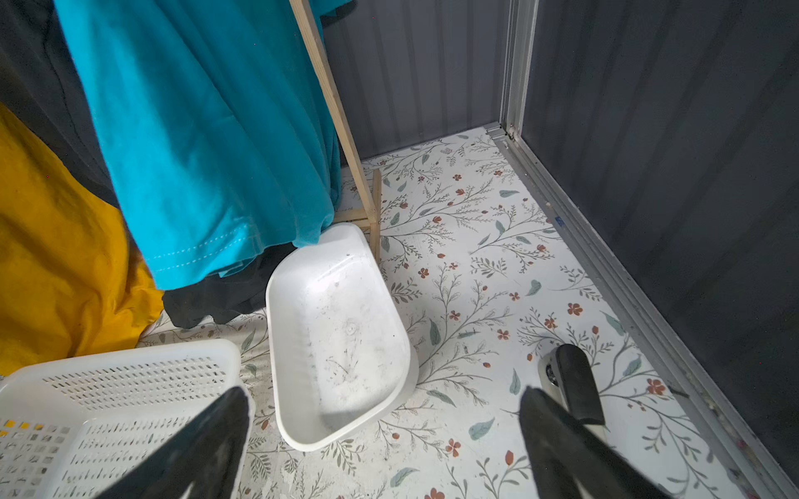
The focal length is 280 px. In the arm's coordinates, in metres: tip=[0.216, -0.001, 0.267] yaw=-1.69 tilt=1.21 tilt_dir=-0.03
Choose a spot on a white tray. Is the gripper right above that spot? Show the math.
White tray: at (345, 364)
Spot straight below the gripper: (444, 478)
Offset right in the picture ≈ -0.114 m
Offset up in the picture ≈ 0.110 m
Picture right, in the arm's axes = (cos(yaw), sin(yaw)) = (cos(-1.69), sin(-1.69)) = (-0.119, -0.993)
Picture up, in the arm's axes = (-sin(yaw), cos(yaw)) = (0.993, -0.119)
Move = offset right · picture right + offset up · picture up = -0.114 · (-0.119, -0.993) + 0.110 · (0.993, -0.119) = (0.123, 0.100) m
Target = tip + move = (0.216, -0.001) + (0.123, 0.100) = (0.339, 0.099) m
Length of the move = √(0.123² + 0.100²) = 0.159 m
Lined up (within 0.02 m)? 0.159 ≥ 0.02, so no
